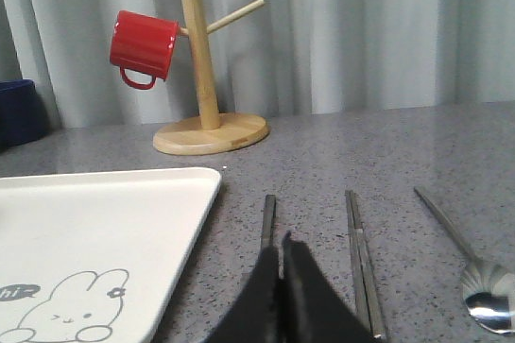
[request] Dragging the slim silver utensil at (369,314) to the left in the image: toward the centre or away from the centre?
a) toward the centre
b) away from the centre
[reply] a)
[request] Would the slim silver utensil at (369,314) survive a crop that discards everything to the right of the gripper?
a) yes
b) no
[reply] b)
